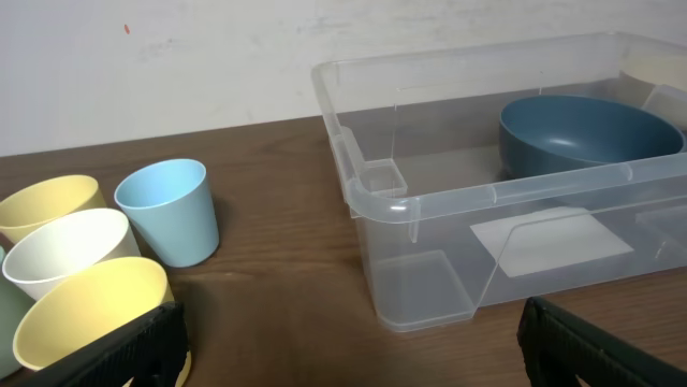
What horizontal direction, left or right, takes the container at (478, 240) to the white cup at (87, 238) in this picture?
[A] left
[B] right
A
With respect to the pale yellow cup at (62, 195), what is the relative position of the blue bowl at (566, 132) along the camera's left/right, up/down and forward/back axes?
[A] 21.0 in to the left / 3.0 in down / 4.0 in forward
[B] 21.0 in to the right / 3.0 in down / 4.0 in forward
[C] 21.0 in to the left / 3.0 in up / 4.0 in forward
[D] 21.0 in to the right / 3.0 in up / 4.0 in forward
D
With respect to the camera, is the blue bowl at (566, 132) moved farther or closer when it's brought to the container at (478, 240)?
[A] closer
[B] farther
A
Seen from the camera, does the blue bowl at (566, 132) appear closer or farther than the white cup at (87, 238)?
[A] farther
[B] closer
A
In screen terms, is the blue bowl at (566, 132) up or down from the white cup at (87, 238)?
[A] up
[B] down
A
